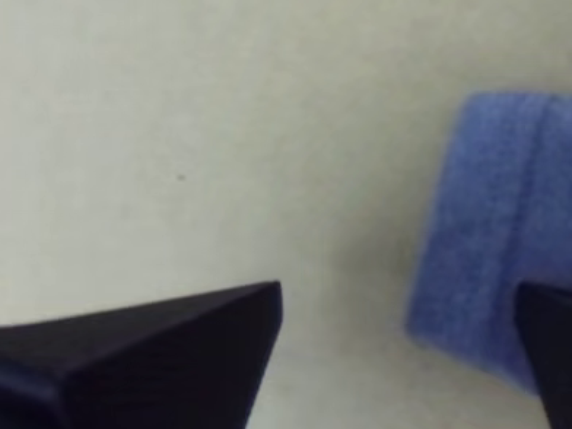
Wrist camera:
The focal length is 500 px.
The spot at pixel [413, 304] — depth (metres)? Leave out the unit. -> 0.128
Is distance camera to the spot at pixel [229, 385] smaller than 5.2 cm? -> No.
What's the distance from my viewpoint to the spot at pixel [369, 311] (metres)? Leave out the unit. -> 0.132
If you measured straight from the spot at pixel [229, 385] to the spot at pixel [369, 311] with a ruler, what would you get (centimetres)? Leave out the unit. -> 5.5
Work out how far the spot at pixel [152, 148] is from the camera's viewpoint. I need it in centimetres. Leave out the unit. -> 16.0
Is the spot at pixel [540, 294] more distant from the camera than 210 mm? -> No.
